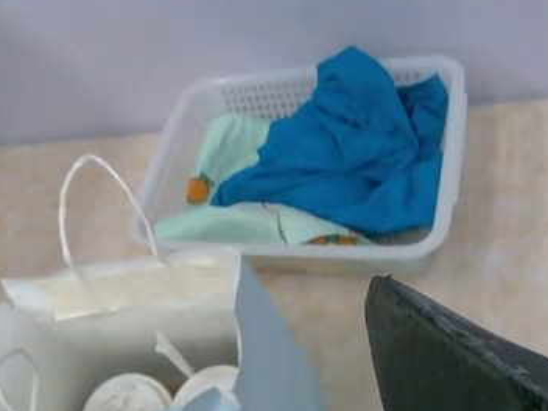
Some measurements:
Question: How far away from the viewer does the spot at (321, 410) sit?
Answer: 644mm

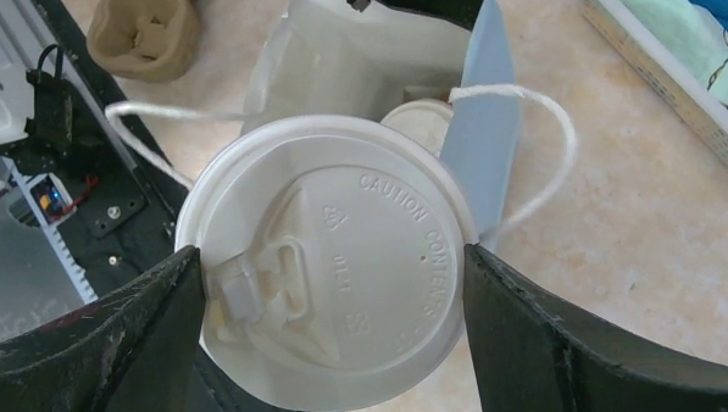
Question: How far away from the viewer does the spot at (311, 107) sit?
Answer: 341mm

